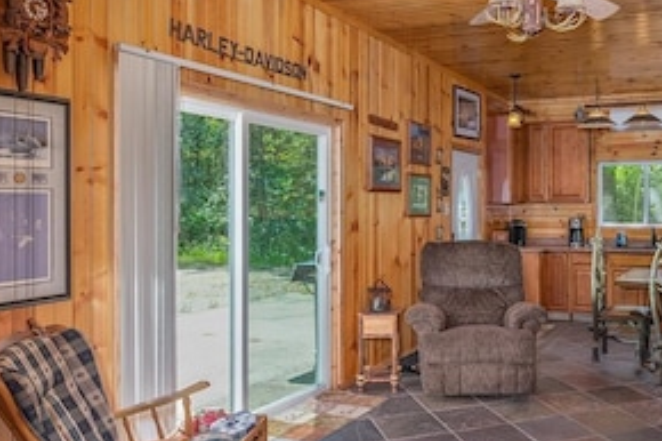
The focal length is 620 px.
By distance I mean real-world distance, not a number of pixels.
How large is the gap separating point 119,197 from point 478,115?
176 inches

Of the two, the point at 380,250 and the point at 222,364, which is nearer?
the point at 222,364

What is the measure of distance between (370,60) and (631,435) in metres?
3.18

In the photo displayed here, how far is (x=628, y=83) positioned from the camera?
624 centimetres

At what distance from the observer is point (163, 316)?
3.10 m

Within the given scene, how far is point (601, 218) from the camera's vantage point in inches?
272

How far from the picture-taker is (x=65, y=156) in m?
2.71

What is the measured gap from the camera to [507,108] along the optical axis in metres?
6.94

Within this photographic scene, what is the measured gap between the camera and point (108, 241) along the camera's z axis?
290 centimetres

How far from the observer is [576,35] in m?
4.62

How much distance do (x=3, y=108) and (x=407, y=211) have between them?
10.5 ft

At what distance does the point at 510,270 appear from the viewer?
4.40 meters

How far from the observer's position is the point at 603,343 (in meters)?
4.80

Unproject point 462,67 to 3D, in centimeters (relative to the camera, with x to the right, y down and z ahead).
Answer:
(130, -148, 586)

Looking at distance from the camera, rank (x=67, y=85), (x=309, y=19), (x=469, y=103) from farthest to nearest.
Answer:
(x=469, y=103), (x=309, y=19), (x=67, y=85)

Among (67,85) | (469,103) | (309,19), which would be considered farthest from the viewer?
(469,103)

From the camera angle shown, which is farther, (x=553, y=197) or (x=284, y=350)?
(x=553, y=197)

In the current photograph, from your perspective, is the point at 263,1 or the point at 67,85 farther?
the point at 263,1

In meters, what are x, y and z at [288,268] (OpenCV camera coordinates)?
(-0.23, 0.32, 4.15)

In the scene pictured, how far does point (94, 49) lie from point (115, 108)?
9.7 inches

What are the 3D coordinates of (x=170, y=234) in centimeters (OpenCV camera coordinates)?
(-71, 7, 315)

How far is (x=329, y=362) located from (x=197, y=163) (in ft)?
5.56

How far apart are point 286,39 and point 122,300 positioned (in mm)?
1856
